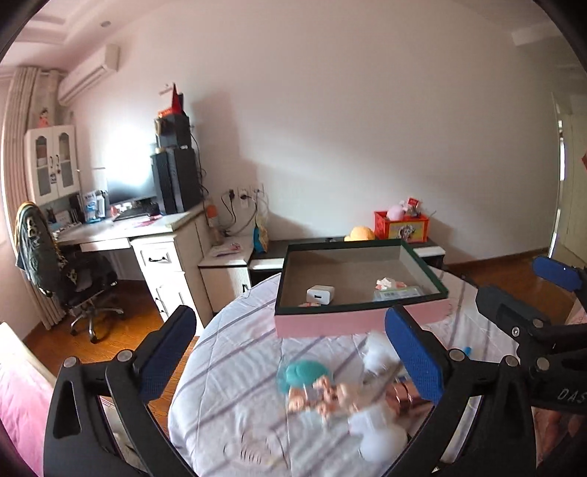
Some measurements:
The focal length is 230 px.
camera depth of pixel (358,193) ... 1.43 m
pixel (400,192) depth value ... 1.42 m
pixel (153,371) z distance from camera ... 0.06 m
measured depth of pixel (389,189) ... 1.41 m
depth reading for pixel (477,203) ... 1.41 m
